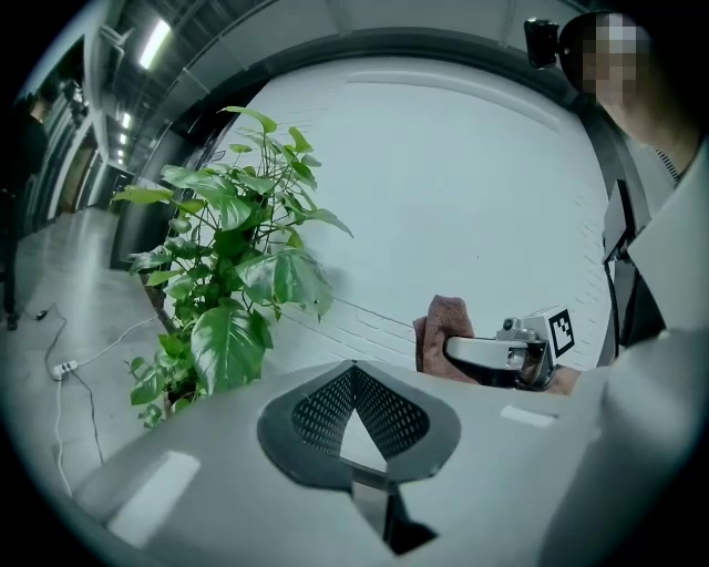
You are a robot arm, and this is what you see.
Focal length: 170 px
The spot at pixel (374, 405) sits 82 millimetres from the camera.
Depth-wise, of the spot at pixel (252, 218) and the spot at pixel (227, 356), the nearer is the spot at pixel (227, 356).
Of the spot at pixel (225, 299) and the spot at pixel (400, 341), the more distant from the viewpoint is the spot at pixel (400, 341).
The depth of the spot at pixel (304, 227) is 837 millimetres.
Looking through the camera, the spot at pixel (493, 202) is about 619 millimetres away.
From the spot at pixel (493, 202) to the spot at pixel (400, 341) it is 795 millimetres.
